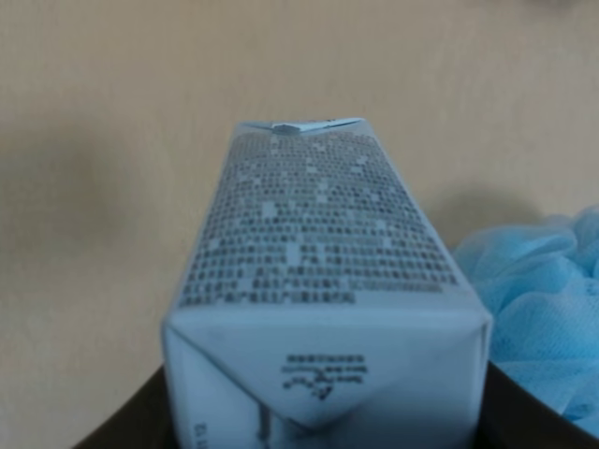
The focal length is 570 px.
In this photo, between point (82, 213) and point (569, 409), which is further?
point (82, 213)

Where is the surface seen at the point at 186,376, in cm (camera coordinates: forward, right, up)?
(6.9, -1.4, -1.8)

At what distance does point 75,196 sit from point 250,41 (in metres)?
0.123

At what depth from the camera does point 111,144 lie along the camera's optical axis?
299mm

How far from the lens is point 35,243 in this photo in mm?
293

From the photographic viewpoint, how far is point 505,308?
0.237 m

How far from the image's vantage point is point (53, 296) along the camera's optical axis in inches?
11.54

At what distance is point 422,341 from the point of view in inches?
2.70

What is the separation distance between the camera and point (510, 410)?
0.081 m

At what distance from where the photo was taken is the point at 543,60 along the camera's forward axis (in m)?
0.329

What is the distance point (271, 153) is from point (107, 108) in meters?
0.215

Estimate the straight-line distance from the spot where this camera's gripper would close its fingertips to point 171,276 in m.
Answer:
0.194

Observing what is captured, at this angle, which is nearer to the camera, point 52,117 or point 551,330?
point 551,330

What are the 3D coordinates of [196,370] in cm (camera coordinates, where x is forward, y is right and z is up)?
(6.9, -1.3, -1.8)

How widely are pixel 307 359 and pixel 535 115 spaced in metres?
0.301

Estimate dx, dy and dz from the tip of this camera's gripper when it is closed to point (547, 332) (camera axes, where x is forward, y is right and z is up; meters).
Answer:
(0.100, 0.090, -0.013)

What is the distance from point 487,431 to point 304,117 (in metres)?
0.253

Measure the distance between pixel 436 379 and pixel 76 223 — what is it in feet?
0.857

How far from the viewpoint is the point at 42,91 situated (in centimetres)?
29.6

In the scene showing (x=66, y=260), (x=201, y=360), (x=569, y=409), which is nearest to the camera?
(x=201, y=360)

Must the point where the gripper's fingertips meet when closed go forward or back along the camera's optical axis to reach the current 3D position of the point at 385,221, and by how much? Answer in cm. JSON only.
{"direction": "back", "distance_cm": 3.3}

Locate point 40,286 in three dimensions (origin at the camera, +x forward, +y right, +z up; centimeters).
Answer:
(29.3, -13.3, -3.1)

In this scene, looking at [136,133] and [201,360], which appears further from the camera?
[136,133]

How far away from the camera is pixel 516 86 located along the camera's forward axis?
1.072 ft

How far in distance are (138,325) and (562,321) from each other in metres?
0.201

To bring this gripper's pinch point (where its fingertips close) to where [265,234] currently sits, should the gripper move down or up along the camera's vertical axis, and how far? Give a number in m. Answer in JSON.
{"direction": "up", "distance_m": 0.027}

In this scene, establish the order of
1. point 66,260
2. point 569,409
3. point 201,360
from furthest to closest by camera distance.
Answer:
point 66,260 → point 569,409 → point 201,360
